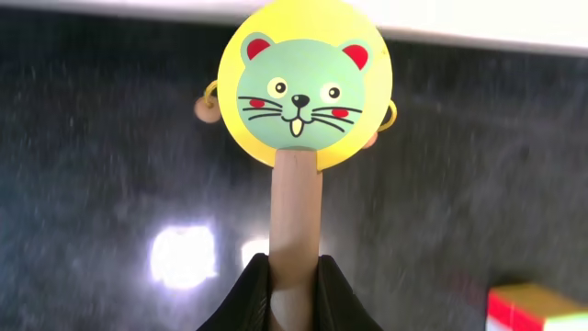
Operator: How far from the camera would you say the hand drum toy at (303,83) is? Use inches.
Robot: 3.4 in.
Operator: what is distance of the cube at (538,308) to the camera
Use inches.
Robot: 9.4 in.
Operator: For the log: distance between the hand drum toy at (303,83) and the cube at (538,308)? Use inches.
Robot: 11.1 in.
